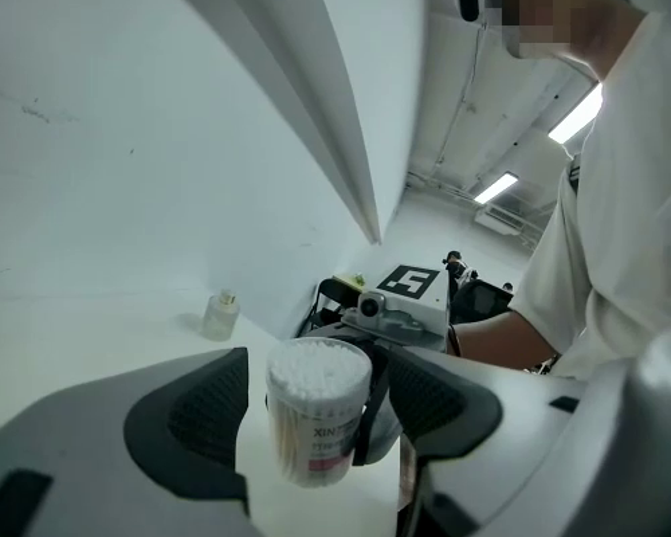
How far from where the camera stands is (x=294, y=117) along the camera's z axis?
0.555m

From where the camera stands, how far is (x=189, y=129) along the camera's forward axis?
0.294 meters

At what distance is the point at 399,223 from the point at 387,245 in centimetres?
57.6

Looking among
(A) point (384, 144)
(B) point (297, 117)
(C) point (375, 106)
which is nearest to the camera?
(B) point (297, 117)

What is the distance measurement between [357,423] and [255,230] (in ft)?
2.171

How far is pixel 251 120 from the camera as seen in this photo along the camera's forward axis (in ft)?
1.376

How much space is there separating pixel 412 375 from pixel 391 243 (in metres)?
4.623

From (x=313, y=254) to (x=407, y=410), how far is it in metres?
1.227

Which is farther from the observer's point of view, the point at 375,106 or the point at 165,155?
the point at 375,106

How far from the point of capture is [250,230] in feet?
2.070

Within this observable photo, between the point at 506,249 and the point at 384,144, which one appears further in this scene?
the point at 506,249

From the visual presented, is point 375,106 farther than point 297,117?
Yes

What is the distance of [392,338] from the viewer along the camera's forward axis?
0.591 feet

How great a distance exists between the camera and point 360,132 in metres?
0.716

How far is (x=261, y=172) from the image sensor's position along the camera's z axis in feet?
1.807

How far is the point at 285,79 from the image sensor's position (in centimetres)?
43.1

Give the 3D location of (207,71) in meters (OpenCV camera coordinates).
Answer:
(-0.252, -0.389, 0.249)

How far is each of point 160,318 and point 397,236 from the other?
180.31 inches

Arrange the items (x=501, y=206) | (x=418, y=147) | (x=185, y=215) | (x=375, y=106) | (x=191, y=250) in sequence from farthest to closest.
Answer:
(x=501, y=206) → (x=418, y=147) → (x=375, y=106) → (x=191, y=250) → (x=185, y=215)

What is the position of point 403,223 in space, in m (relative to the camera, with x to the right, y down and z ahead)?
(1.560, -1.009, 4.473)

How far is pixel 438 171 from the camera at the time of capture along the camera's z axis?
11.764 ft

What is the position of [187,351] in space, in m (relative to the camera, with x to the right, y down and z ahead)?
(-0.261, 0.155, 0.302)

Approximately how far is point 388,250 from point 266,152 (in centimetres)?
420.4
